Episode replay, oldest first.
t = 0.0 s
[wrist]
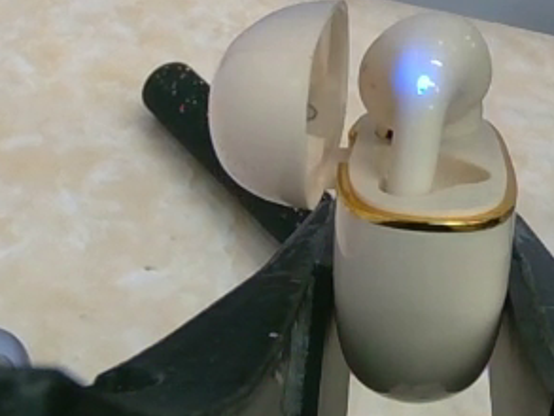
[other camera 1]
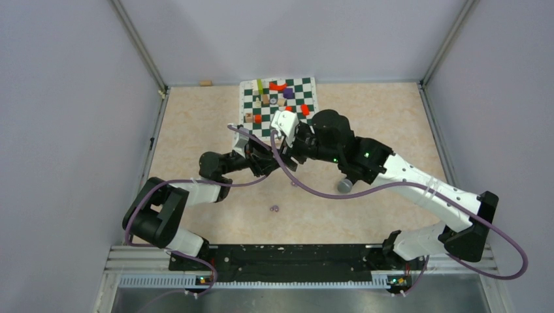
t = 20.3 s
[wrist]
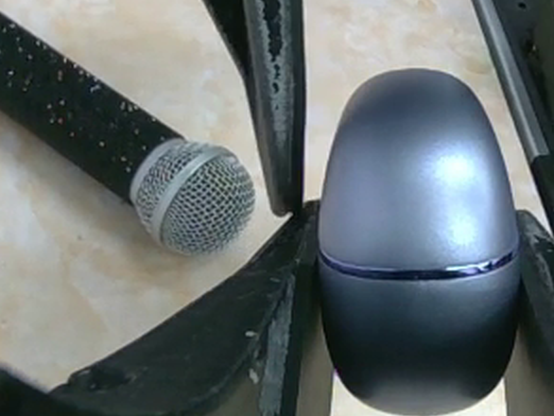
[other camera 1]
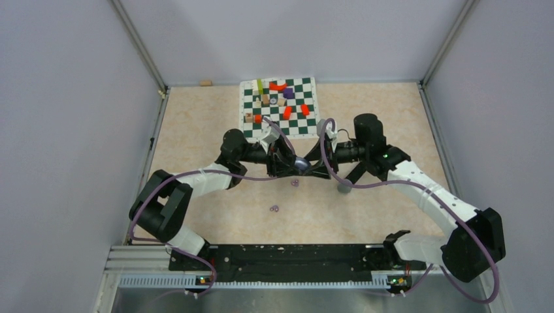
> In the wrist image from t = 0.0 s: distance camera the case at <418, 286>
9.4 centimetres
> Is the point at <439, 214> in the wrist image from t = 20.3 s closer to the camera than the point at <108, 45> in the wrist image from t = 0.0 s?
yes
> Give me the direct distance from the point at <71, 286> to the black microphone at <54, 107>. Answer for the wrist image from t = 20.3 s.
8.4 centimetres
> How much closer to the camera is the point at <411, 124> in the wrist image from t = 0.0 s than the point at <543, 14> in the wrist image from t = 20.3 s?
6.2 centimetres
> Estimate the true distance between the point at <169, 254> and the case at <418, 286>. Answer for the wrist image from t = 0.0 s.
38.1 centimetres
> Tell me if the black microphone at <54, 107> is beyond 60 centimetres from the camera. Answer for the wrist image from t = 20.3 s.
no
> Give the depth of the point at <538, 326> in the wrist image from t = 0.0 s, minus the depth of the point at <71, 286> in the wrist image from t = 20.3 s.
-29.0 centimetres
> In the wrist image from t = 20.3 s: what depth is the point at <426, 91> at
11.6 centimetres
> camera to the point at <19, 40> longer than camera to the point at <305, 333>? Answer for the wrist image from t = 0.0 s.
yes
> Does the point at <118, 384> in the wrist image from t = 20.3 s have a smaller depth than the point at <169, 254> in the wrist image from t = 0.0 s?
yes
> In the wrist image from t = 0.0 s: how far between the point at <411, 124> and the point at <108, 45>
55.7 centimetres
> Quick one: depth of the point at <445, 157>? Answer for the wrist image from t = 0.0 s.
9.6 centimetres
